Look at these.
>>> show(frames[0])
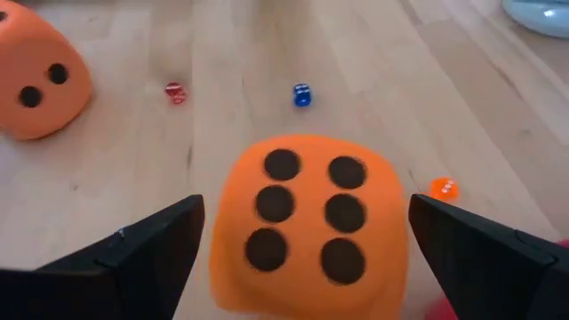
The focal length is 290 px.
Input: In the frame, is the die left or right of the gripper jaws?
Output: Left
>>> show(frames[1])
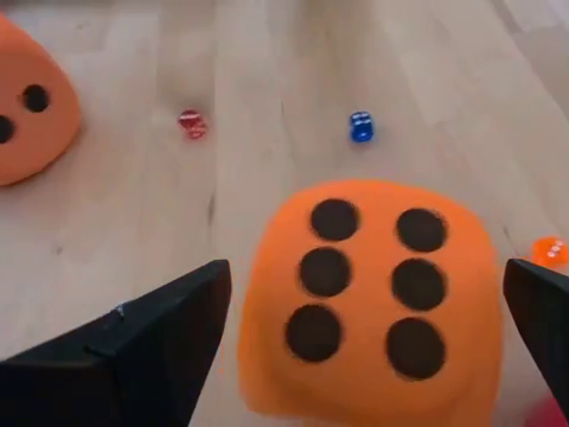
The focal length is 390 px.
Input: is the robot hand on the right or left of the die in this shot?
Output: Right
